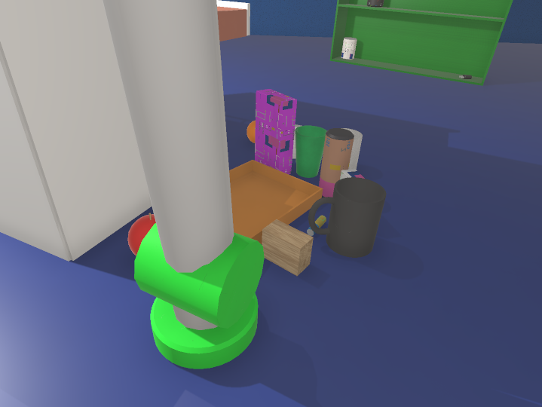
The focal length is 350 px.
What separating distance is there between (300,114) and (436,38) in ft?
3.751

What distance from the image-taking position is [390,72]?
1.778 metres

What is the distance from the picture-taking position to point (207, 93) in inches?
9.83

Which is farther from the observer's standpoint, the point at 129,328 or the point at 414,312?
the point at 414,312

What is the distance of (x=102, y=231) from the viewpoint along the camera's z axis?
561 mm

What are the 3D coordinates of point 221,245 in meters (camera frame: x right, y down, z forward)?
(-0.047, 0.040, 0.337)

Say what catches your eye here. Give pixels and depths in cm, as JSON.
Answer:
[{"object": "can", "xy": [335, 158], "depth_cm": 64.8}, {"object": "box", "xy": [274, 129], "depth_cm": 72.3}, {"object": "block", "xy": [286, 246], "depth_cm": 50.3}, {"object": "cup", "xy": [309, 150], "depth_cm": 73.1}]

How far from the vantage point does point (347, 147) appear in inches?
25.10

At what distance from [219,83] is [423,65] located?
1.940 meters

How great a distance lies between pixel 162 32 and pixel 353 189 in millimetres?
422

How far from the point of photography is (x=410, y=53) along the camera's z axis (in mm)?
1874

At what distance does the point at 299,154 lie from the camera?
74.9cm

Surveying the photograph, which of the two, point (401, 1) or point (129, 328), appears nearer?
point (129, 328)

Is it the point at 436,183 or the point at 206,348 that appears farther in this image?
the point at 436,183

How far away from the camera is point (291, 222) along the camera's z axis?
2.060ft

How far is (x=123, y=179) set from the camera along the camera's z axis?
570 millimetres

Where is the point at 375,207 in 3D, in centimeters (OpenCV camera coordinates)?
(15.2, 0.6, 50.8)

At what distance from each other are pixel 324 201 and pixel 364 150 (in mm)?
442
